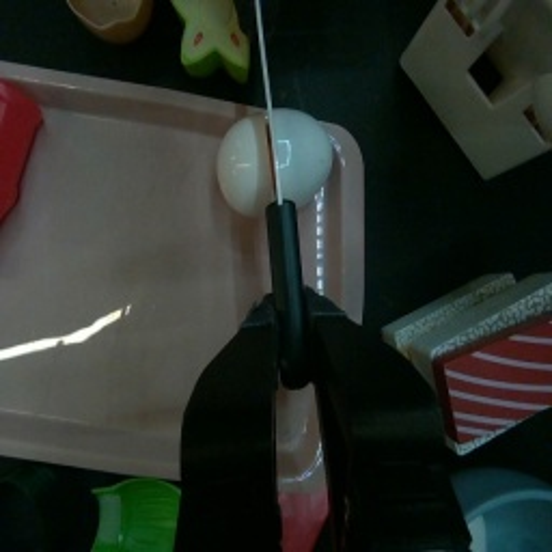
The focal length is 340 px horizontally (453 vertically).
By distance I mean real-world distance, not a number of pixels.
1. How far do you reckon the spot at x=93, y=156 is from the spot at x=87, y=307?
6.0 cm
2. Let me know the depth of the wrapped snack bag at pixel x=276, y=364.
no wrapped snack bag in this image
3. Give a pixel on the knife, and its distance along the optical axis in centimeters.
x=281, y=227, 12.5 cm
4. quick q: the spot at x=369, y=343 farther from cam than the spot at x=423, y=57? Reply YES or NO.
NO
